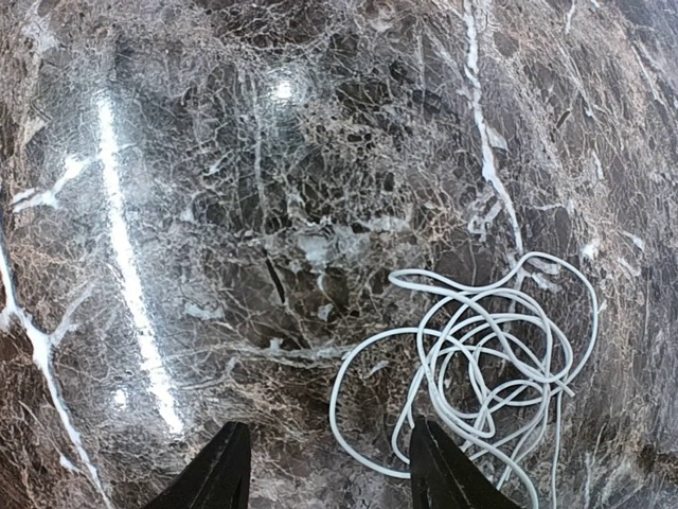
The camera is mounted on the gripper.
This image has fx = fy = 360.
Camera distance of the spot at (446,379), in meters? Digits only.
0.140

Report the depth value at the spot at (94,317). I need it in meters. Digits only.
0.128

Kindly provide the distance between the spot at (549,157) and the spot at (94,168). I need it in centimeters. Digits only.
20.9

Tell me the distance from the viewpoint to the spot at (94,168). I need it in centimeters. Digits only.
13.1

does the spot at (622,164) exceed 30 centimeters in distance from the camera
No

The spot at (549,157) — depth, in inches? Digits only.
5.9

